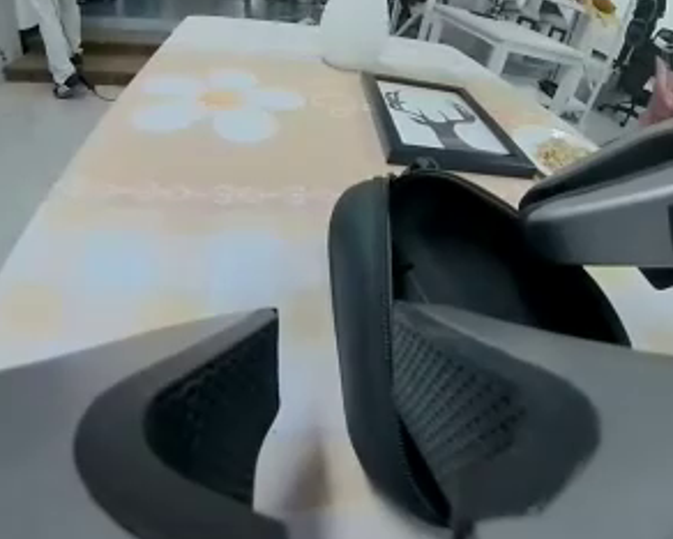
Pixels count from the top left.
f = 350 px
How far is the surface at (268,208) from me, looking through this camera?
22.9 centimetres
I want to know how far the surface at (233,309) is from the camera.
17.8 centimetres
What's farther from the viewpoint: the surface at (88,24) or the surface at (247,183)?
The surface at (88,24)
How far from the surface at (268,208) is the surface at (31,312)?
15.0 centimetres
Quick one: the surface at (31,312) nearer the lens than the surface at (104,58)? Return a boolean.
True
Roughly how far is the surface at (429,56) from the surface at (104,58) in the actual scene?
223.1 centimetres
